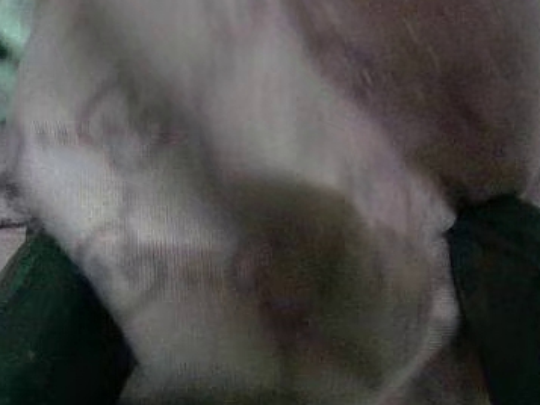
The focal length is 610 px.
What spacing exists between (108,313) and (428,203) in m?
0.044

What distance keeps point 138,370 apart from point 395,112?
0.045 meters

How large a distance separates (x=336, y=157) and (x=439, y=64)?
0.70 inches

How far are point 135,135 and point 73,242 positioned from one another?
0.55 inches

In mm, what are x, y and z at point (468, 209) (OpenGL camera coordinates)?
(28, -1, -88)

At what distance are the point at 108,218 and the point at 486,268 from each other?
4.9cm

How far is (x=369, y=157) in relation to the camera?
77 mm

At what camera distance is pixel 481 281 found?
0.275 ft

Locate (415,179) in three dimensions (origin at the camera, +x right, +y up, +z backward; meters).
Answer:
(0.019, 0.003, -0.082)

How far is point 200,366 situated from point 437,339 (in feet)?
0.116

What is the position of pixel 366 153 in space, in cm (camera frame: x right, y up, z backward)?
(1.2, 0.6, -7.6)

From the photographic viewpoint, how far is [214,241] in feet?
0.230

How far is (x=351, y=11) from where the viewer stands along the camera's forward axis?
72 mm

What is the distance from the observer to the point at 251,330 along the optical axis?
0.072 metres

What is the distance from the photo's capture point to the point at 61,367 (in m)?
0.062

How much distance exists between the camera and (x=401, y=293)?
0.261ft

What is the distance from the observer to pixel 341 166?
0.240 ft

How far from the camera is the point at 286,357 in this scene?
0.244 feet
